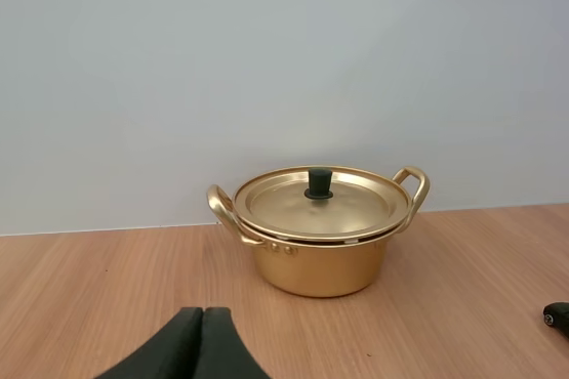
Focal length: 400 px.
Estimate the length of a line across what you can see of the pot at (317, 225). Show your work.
Actual size ≈ 12.2 cm
Opposite edges: (318, 167), (318, 296)
Size in the image = 296 - 167 = 129 px
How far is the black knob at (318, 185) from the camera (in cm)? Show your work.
Actual size ≈ 2.9 cm
Opposite edges: (318, 168), (318, 199)
Size in the image = 199 - 168 = 31 px
Distance = focal length * actual size / size in the image = 400 * 2.9 / 31 = 37.4 cm
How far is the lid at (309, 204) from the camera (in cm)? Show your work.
Actual size ≈ 16.4 cm
Opposite edges: (235, 204), (410, 204)
Size in the image = 410 - 235 = 175 px
Distance = focal length * actual size / size in the image = 400 * 16.4 / 175 = 37.5 cm
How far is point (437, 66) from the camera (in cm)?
43.4
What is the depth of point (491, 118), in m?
0.465
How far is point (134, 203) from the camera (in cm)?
49.6
